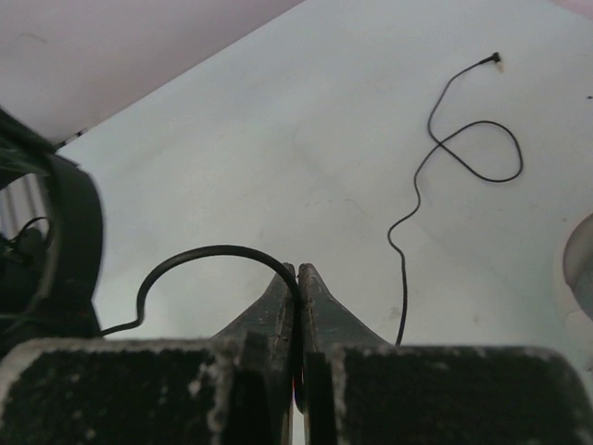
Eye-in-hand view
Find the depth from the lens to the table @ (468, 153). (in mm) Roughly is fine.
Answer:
approximately 441 millimeters
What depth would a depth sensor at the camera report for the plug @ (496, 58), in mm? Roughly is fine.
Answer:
approximately 492 millimeters
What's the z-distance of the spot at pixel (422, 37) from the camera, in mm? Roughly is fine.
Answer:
approximately 548 millimeters
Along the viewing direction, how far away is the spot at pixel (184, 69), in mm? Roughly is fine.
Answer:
approximately 710 millimeters
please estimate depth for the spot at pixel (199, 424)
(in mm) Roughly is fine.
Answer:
approximately 31 millimeters
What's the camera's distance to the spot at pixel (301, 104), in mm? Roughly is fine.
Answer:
approximately 540 millimeters
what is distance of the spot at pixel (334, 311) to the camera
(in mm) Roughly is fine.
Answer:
approximately 95 millimeters
